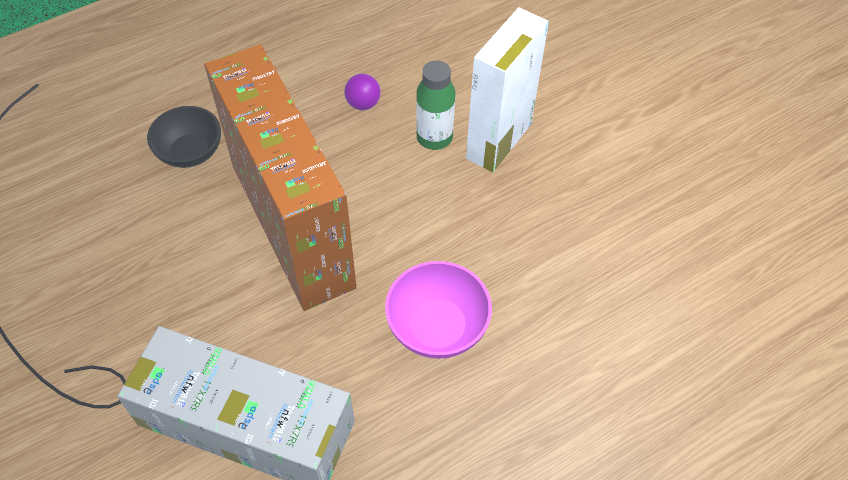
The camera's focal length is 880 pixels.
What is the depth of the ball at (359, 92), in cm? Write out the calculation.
Physical span ≈ 4.1 cm
Edges: (344, 92), (380, 92)
Span in pixels = 380 - 344 = 36 px
Depth = focal length × physical span / span in pixels = 880 × 4.1 / 36 = 100.2 cm
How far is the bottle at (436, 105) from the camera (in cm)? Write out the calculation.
Physical span ≈ 4.1 cm
Edges: (416, 104), (454, 106)
Span in pixels = √((454 - 416)² + (106 - 104)²) = 38 px
Depth = focal length × physical span / span in pixels = 880 × 4.1 / 38 = 94.9 cm
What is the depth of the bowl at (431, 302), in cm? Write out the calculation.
Physical span ≈ 10.0 cm
Edges: (402, 273), (473, 344)
Span in pixels = √((473 - 402)² + (344 - 273)²) = 100 px
Depth = focal length × physical span / span in pixels = 880 × 10.0 / 100 = 88.0 cm
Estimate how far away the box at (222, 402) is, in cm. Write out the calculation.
Physical span ≈ 19.7 cm
Edges: (132, 370), (343, 446)
Span in pixels = √((343 - 132)² + (446 - 370)²) = 224 px
Depth = focal length × physical span / span in pixels = 880 × 19.7 / 224 = 77.4 cm
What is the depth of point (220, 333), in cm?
87.4
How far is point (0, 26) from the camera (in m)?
2.32
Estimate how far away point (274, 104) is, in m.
0.82
